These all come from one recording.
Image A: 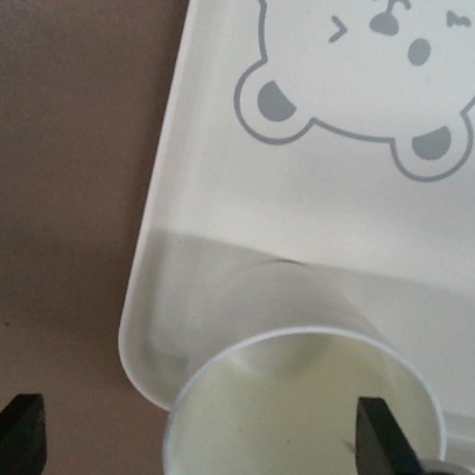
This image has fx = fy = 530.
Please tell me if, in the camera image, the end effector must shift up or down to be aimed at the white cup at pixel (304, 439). It has to go down to point at the white cup at pixel (304, 439).
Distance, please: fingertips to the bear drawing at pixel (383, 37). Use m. The fingertips are 0.150m from the bear drawing at pixel (383, 37).
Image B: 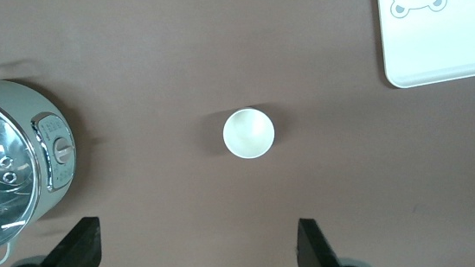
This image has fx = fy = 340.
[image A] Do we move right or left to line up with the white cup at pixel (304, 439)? Right, judging by the image.
